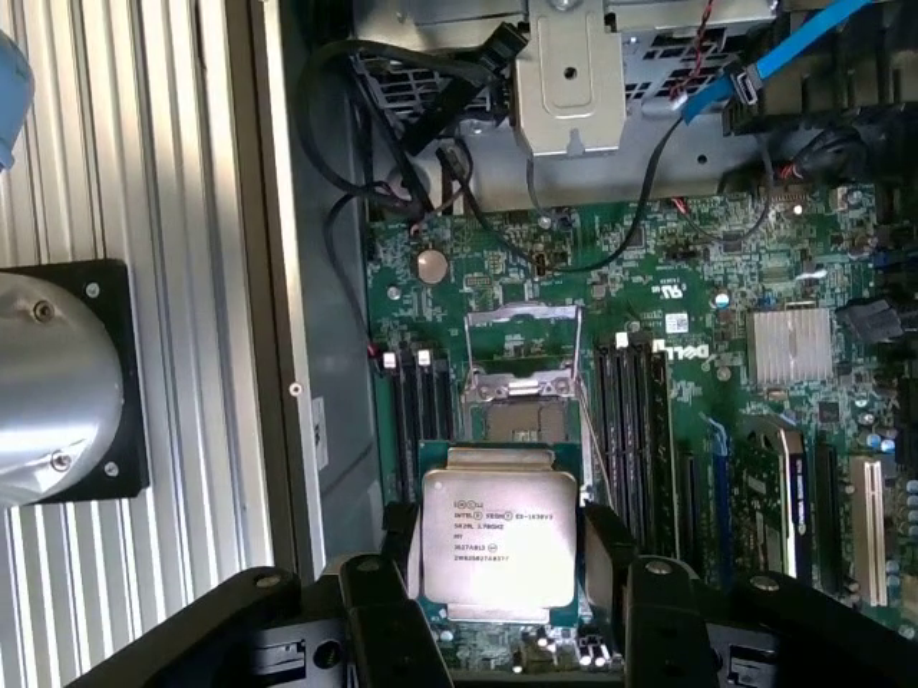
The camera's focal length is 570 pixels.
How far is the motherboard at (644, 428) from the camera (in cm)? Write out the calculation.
Physical span ≈ 31.2 cm
Edges: (379, 449), (896, 409)
Span in pixels = √((896 − 379)² + (449 − 409)²) = 519 px
Distance = focal length × physical span ÷ span in pixels = 570 × 31.2 ÷ 519 = 34.3 cm
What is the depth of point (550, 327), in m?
0.343
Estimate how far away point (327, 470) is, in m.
0.250
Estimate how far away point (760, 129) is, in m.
0.280
